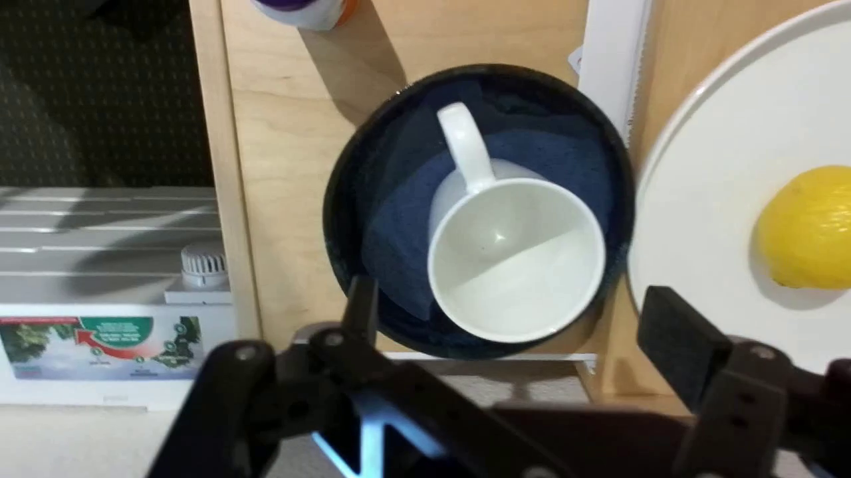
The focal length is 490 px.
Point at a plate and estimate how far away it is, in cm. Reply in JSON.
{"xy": [758, 128], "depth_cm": 29.0}
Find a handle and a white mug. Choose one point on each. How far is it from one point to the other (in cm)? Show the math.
Handle: pixel (465, 141), depth ≈ 25.9 cm
White mug: pixel (515, 234), depth ≈ 33.2 cm
Gap across the image ≈ 6.3 cm
Depth gap = 33.2 - 25.9 = 7.3 cm
Total distance = √(gap across the image² + depth gap²) = √(6.3² + 7.3²) = 9.6 cm
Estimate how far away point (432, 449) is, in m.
0.078
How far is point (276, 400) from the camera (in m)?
0.110
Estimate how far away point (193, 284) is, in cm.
49.6
